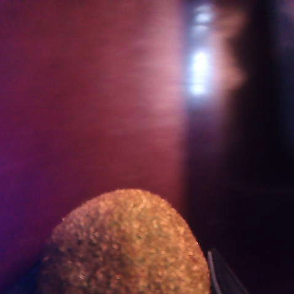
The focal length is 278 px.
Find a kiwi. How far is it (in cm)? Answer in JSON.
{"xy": [124, 245], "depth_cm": 7.6}
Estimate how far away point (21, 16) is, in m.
0.137
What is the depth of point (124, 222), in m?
0.080
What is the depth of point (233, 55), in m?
0.166
